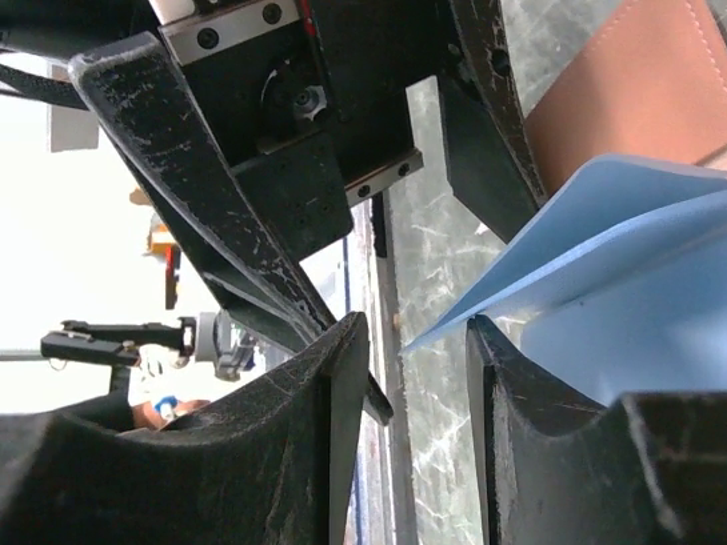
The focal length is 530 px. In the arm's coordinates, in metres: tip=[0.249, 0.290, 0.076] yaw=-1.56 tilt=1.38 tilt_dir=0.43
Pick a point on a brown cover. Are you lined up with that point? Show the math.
Brown cover: pixel (654, 88)
Going straight down, the gripper lands at: (555, 324)
Error right in the picture ≈ 0.038 m
Error up in the picture ≈ 0.067 m
Picture right, in the arm's axes = (cos(yaw), sin(yaw)) = (cos(-1.56), sin(-1.56)) = (0.011, -1.000)
Picture up, in the arm's axes = (-sin(yaw), cos(yaw)) = (1.000, 0.011)
Move = error right * picture right + error up * picture up = 0.038 * (0.011, -1.000) + 0.067 * (1.000, 0.011) = (0.067, -0.037) m
Target = tip + move = (0.249, 0.290) + (0.067, -0.037) = (0.316, 0.253) m
Length of the move = sqrt(0.067^2 + (-0.037)^2) = 0.077 m
Lined up (within 0.02 m)? 0.077 >= 0.02, so no
